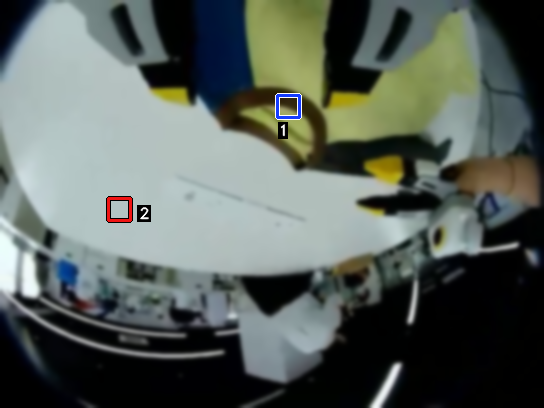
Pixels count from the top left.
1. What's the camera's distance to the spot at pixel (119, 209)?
Roughly 0.272 m from the viewpoint.
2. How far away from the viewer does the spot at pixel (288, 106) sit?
About 0.161 m.
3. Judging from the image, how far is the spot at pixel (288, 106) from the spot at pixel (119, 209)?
0.346 m or so.
